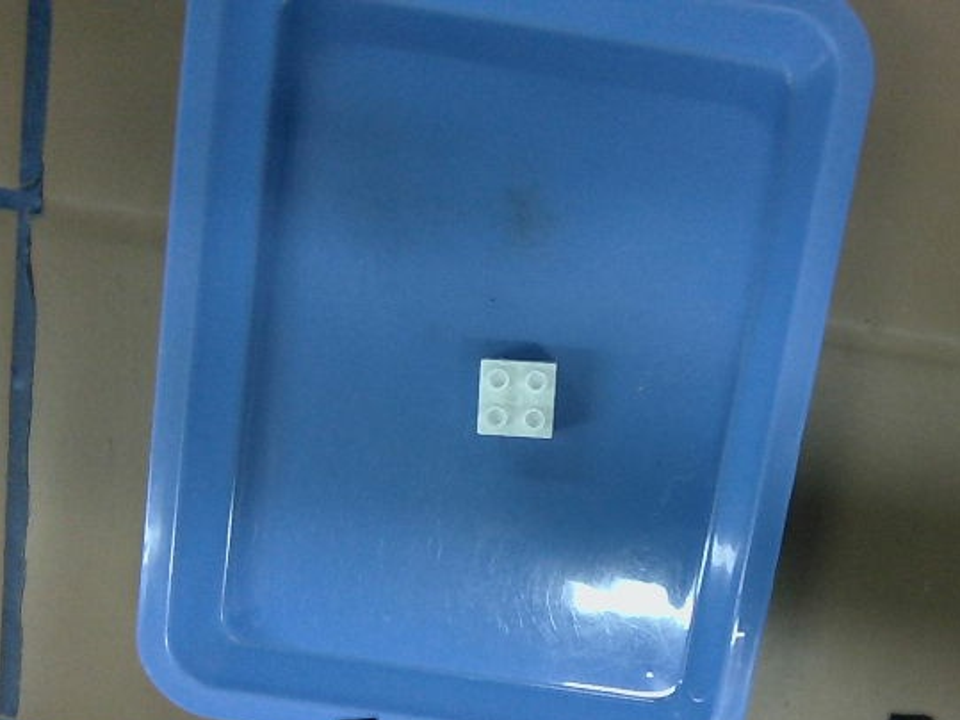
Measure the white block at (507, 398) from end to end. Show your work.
Actual size: about 3.1 cm
Opposite edges: (480, 397), (555, 401)
Size in the image = sqrt((555 - 480)^2 + (401 - 397)^2) = 75 px
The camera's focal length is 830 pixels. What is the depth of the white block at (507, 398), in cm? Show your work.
Depth = focal length * actual size / size in the image = 830 * 3.1 / 75 = 34.3 cm
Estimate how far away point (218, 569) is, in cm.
37.4
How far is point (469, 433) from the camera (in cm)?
37.0
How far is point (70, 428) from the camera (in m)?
0.369
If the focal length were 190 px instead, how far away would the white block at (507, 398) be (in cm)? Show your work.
Depth = focal length * actual size / size in the image = 190 * 3.1 / 75 = 7.9 cm
